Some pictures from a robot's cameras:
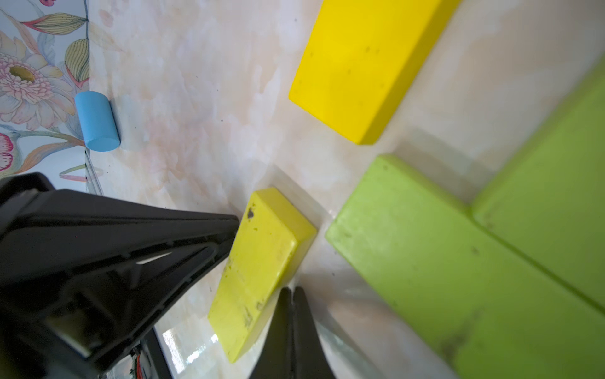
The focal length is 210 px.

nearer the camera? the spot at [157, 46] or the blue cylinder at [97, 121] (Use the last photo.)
the spot at [157, 46]
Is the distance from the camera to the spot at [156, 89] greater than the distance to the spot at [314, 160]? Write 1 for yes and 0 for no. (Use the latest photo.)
1
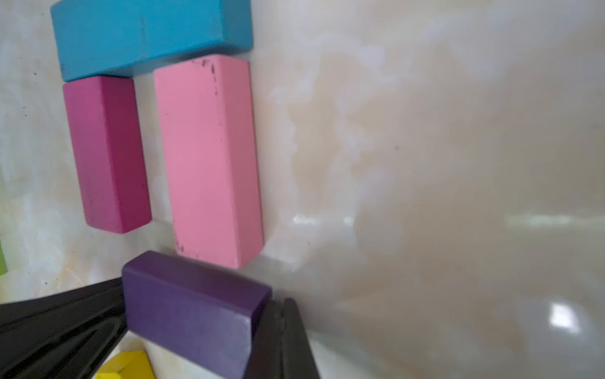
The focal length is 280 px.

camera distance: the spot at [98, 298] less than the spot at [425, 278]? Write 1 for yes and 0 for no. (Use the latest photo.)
0
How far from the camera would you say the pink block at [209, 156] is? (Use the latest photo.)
approx. 7.9cm
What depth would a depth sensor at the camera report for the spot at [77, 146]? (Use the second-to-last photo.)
approx. 40.4cm
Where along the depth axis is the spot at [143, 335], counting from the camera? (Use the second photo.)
approx. 10.8cm
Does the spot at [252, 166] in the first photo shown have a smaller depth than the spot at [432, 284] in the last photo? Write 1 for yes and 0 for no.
0
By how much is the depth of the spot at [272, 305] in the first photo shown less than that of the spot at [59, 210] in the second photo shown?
6.4cm
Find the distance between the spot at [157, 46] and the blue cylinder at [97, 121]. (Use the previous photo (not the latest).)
approx. 13.5cm
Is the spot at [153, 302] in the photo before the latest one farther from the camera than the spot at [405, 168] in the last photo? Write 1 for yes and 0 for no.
1
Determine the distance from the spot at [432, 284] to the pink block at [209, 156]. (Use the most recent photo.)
approx. 7.0cm
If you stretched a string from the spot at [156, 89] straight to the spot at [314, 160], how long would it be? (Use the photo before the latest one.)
approx. 15.9cm
